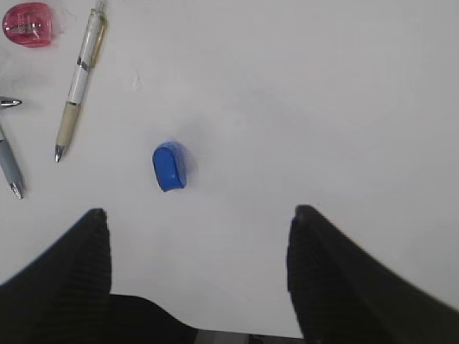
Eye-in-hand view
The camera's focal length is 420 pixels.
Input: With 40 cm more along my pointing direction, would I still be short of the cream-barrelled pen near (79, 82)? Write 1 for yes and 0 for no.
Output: 0
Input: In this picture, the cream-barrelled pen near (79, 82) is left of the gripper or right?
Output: I'd say left.
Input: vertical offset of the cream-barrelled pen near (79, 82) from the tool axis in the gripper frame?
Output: Move 4.3 cm down.
